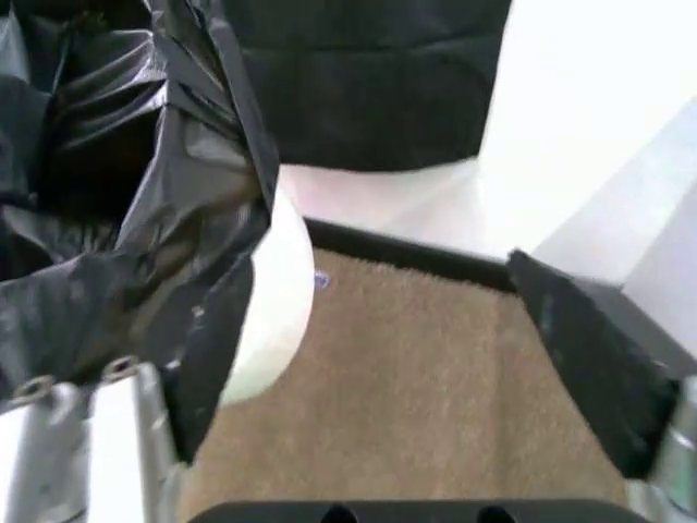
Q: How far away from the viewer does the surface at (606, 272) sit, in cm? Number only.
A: 38.7
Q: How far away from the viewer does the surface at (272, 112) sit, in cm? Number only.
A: 40.9
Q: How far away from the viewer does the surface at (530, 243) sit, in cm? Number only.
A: 39.9
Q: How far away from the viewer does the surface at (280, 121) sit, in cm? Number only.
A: 41.2
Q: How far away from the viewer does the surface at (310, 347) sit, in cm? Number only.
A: 57.0
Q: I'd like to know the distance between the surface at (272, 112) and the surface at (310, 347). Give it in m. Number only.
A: 0.284
